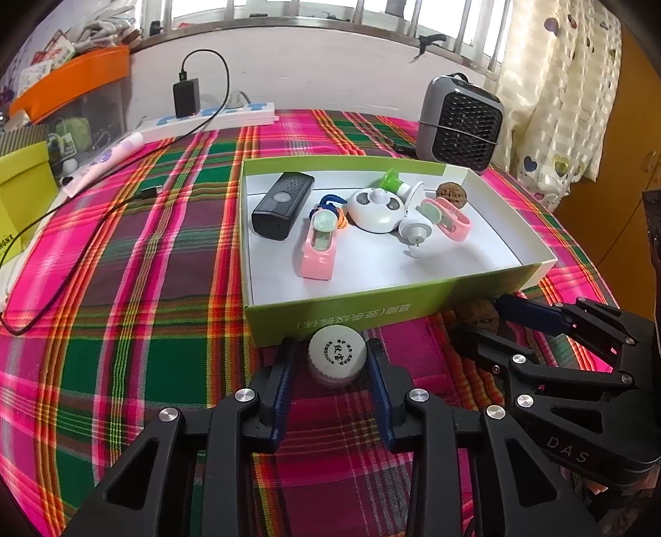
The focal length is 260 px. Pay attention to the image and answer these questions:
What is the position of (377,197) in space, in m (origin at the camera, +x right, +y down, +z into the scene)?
(0.036, -0.054, 0.190)

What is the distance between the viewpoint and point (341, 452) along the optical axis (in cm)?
9.4

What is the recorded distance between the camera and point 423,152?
0.969ft

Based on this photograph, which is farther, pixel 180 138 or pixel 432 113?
pixel 180 138

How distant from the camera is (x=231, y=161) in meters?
0.260

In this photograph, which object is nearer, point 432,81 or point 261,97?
point 432,81

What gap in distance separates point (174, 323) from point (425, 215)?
215 mm

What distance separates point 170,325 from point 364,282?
12.1cm

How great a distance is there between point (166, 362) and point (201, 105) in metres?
0.569

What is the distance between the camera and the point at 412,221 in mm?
177

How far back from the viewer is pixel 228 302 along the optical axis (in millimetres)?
140

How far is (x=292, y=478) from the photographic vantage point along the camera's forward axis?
0.273ft

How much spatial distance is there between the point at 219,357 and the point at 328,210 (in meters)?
0.113

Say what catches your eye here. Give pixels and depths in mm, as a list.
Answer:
- small white round jar [337, 358]: 108 mm
- white panda-like disc [375, 207]: 189 mm
- green box [373, 293]: 110 mm

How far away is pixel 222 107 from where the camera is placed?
0.328 metres

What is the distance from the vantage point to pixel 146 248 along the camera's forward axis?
160 mm

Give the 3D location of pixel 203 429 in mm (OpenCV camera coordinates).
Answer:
(-40, 50, 62)

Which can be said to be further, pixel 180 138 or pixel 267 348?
pixel 180 138
